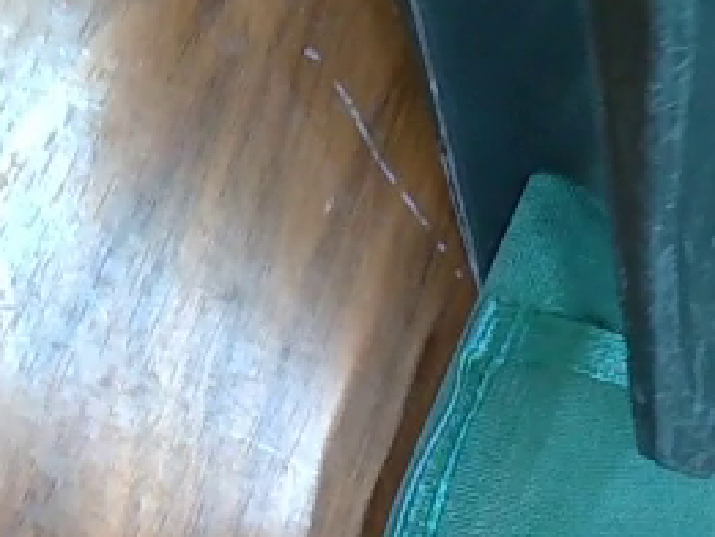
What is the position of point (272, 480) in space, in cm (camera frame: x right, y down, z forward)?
(-1.3, 3.4, 16.9)

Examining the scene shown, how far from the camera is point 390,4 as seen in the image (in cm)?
18.7

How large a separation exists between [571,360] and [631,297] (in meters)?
0.06

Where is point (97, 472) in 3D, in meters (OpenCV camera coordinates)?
(-0.039, 0.031, 0.161)

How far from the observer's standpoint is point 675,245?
11.8 centimetres

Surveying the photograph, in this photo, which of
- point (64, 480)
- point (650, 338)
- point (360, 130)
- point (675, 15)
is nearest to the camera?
point (675, 15)

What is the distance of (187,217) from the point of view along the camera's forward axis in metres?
0.17

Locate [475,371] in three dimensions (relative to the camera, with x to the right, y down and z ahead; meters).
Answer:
(0.020, 0.017, 0.176)

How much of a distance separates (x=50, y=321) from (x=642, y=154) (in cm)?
9.2

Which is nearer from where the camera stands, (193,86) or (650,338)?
(650,338)

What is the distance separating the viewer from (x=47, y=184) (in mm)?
166

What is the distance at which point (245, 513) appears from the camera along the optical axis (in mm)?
166

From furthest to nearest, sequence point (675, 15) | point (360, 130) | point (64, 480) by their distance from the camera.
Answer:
1. point (360, 130)
2. point (64, 480)
3. point (675, 15)

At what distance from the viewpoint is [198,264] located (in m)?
0.17

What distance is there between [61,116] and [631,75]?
0.09 metres

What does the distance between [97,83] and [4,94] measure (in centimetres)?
1.3

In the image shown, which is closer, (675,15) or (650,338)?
(675,15)

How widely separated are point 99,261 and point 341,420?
0.145ft

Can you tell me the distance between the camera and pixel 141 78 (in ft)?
0.57

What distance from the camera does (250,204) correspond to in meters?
0.17

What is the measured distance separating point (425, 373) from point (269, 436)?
0.093ft

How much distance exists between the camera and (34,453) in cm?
15.9

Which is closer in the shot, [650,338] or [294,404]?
[650,338]
